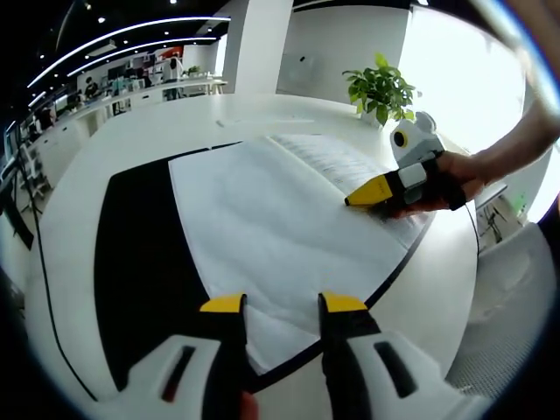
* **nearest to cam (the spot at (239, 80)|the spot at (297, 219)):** spot at (297, 219)
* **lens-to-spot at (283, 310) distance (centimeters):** 11.8
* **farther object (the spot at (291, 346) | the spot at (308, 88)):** spot at (308, 88)
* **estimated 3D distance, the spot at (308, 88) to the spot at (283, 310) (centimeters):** 339.3
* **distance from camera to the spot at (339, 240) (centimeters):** 17.2
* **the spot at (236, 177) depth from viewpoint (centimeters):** 22.9
